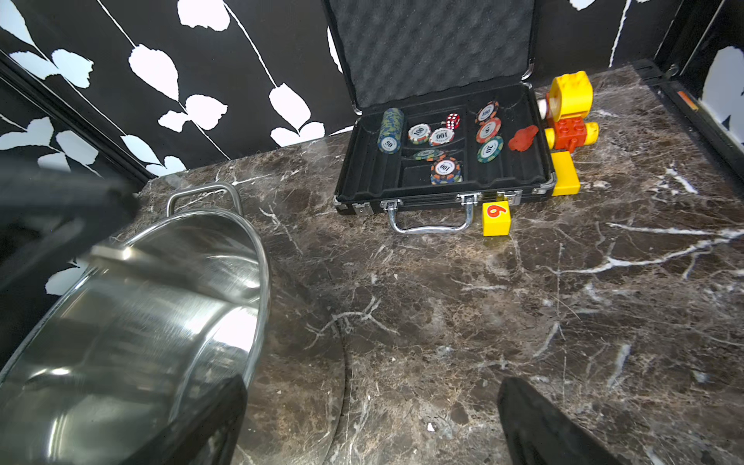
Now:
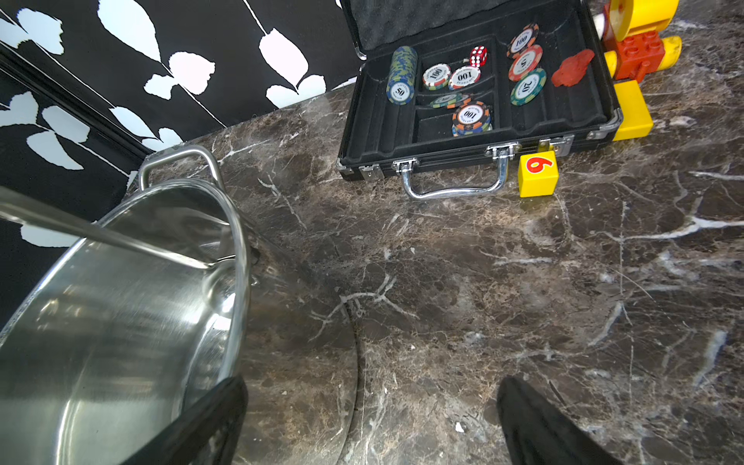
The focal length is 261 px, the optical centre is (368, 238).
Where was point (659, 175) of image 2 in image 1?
[585, 224]
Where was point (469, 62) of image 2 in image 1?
[445, 124]
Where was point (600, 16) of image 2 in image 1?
[543, 101]
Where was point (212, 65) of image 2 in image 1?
[224, 107]
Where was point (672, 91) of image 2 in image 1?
[595, 161]
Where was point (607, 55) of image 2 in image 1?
[547, 131]
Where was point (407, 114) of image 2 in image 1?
[394, 163]
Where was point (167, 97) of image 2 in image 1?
[179, 130]
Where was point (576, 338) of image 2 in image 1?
[524, 350]
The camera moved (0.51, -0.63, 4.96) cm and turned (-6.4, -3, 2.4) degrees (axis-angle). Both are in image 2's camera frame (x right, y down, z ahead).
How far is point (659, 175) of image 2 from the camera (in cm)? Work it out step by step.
In image 1: (585, 224)
Lens distortion: small
Without the rotation = (585, 224) rotated by (6.4, 3, -2.4) degrees = (611, 183)
Shift in x = 611 - 659 = -48 px
Pixels from centre = 611 - 368 = 243 px
Depth = (focal length * move right - pixels from centre * move ahead) / shift = (261 * 0.51 - 243 * 4.96) / (-48) = (133.11 - 1205.28) / (-48) = -1072.17 / (-48) = 22.3 cm
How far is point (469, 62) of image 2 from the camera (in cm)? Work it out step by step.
In image 1: (445, 124)
Lens distortion: small, but non-square pixels can throw off triangulation
Depth: about 35.2 cm
